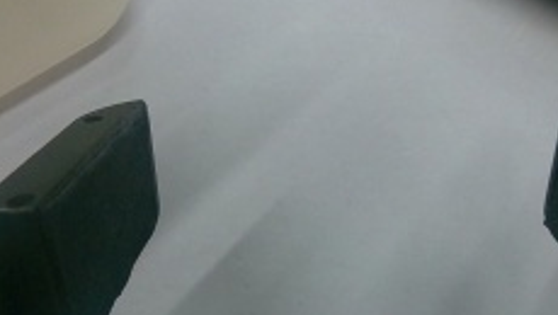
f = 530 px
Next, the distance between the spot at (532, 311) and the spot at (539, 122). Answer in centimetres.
approx. 5.2 cm
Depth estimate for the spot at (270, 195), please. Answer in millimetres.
approx. 126 mm
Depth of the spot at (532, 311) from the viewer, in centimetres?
approx. 11.0 cm
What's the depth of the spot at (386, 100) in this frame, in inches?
approx. 5.5 in
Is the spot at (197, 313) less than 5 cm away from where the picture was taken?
no
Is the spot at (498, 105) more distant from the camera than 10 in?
no
